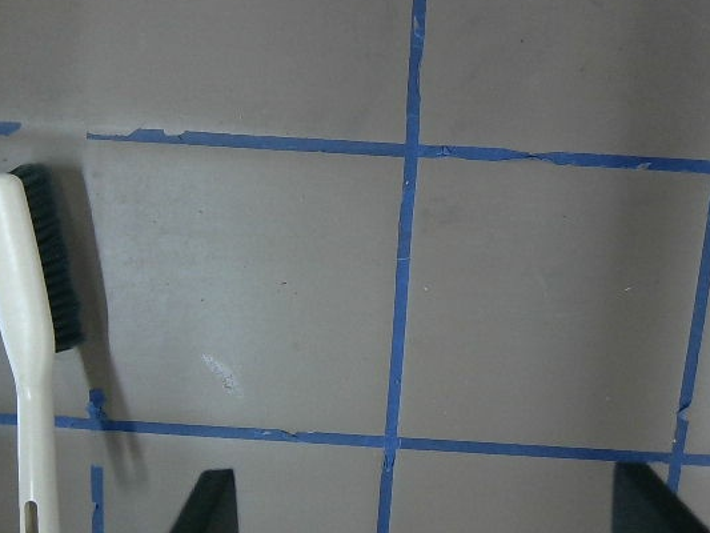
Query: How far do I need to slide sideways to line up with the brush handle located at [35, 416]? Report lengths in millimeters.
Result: 258 millimeters to the left.
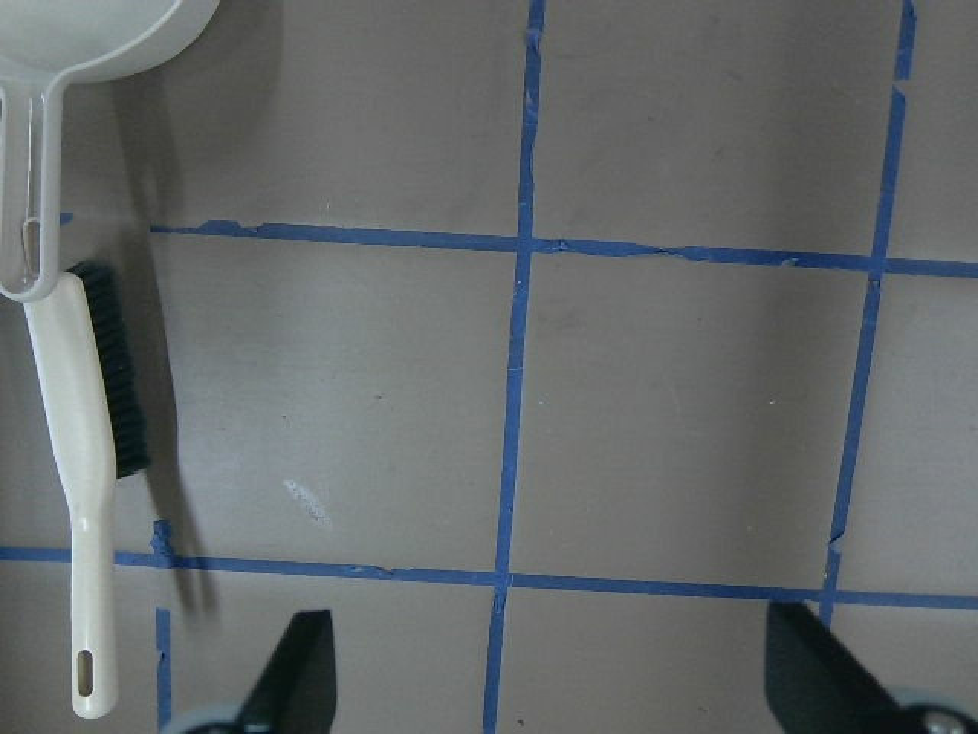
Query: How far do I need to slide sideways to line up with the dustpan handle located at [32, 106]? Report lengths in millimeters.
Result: 272 millimeters to the left.
